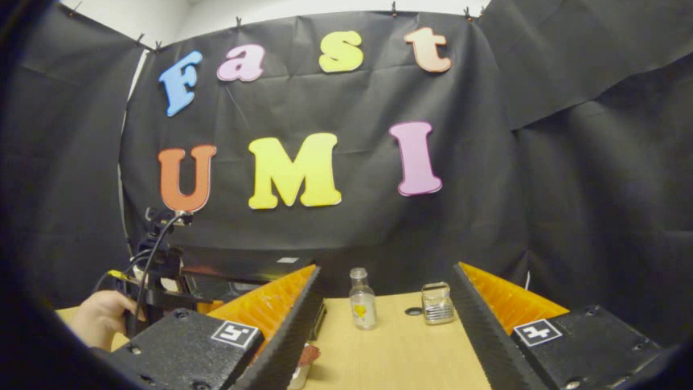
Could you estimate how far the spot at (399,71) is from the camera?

37.6 inches.

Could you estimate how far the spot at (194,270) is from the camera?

22.1 inches.

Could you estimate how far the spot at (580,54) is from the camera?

16.0 inches.

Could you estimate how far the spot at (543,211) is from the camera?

29.4 inches.

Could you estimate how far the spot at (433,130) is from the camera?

36.9 inches.

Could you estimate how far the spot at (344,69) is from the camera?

38.7 inches.

